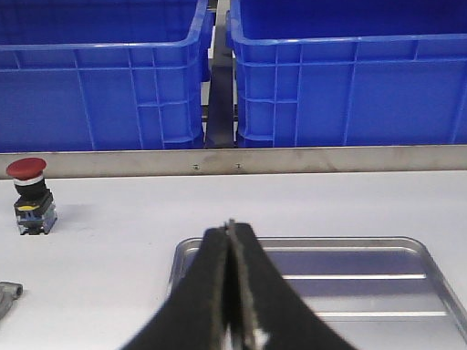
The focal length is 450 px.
[request] Project the fingertip-to-silver tray at (380,291) vector onto the approach axis: how long is it, in m? No need to be exact. Digits only.
[reply] 0.21
[request] Say whether the silver tray at (380,291) is left of the gripper. (Y/N)
[reply] N.
[request] In the wrist-mounted camera's picture, how far above or below the tool's aim does the silver tray at (380,291) appear, in m? No need to be exact.
[reply] down by 0.18
